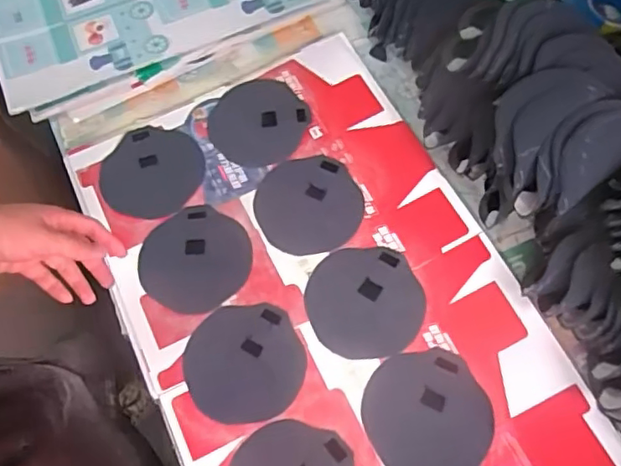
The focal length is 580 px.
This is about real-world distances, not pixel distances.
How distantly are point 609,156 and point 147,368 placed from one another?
1.938ft

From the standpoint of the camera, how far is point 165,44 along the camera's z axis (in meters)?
0.953

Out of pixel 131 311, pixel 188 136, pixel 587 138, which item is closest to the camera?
pixel 587 138

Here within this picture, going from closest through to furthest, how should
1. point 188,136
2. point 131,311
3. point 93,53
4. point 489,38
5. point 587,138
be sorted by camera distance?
point 587,138
point 489,38
point 131,311
point 188,136
point 93,53

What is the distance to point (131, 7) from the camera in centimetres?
99.1

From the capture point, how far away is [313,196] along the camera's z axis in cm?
81.7

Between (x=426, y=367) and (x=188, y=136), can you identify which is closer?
(x=426, y=367)

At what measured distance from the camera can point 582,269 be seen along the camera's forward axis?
65.8cm

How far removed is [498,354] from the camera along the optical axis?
28.16 inches

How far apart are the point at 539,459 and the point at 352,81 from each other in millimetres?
576

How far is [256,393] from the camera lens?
71.1 cm

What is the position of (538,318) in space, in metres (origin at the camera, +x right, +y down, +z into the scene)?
(0.287, 0.107, 0.738)

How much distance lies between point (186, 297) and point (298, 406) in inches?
8.04

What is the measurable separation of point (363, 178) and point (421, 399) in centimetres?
30.8

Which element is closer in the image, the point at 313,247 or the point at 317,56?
the point at 313,247

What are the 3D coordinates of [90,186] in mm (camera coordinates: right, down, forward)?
(-321, -68, 851)

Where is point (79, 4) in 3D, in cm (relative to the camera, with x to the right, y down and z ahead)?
(-40.2, -39.7, 101.6)

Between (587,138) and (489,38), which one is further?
(489,38)

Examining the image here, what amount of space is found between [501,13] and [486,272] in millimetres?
317

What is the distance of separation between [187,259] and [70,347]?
7.21 inches

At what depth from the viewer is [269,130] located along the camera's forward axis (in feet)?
2.873

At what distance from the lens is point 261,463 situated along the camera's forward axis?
0.682m

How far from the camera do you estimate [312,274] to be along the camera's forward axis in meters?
0.761
